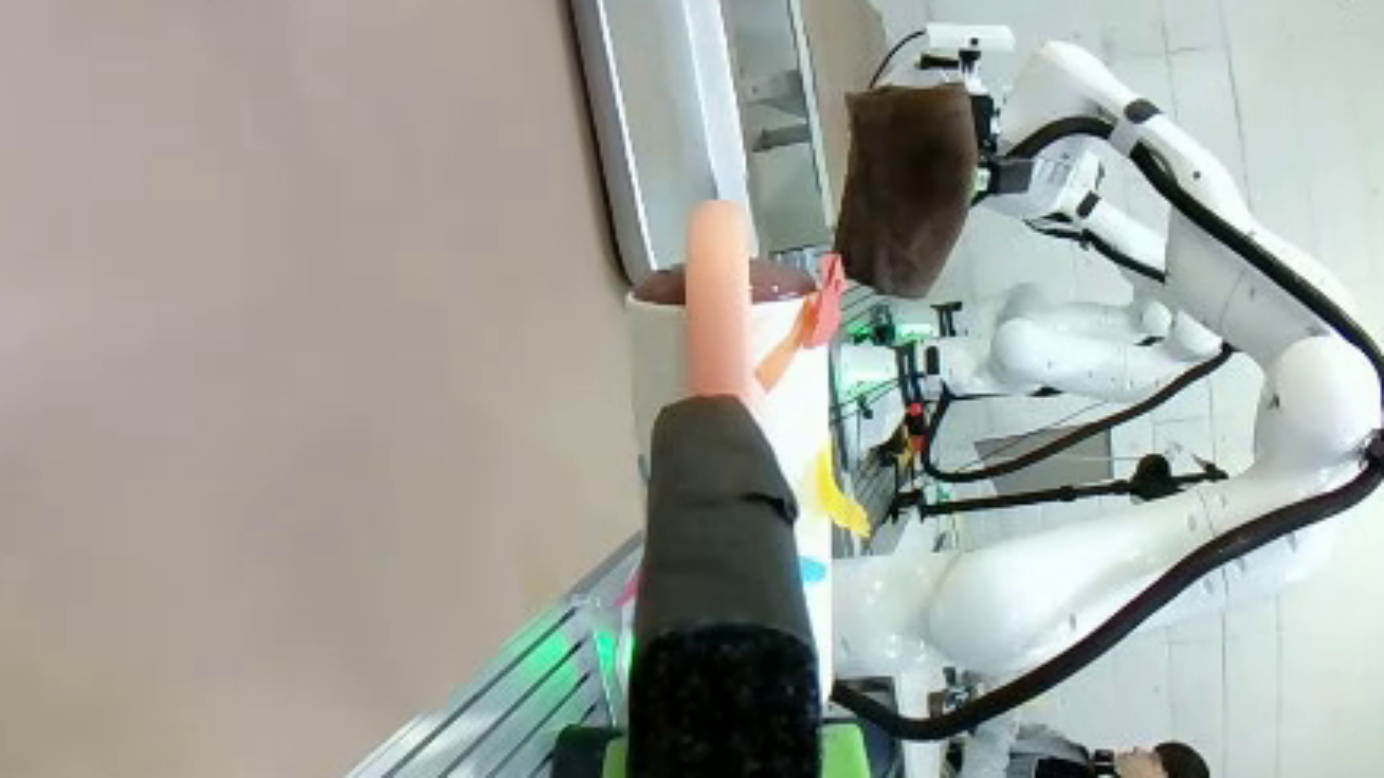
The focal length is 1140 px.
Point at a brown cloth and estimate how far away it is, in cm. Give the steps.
Pixel: (909, 185)
Endpoints: (898, 293), (918, 88)
Size in the image = sqrt((918 - 898)**2 + (293 - 88)**2) = 206 px
Actual size ~ 15.4 cm
Depth = focal length * actual size / size in the image = 1140 * 15.4 / 206 = 85.2 cm
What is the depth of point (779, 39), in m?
3.989
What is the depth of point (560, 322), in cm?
66.4
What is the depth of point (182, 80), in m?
0.367
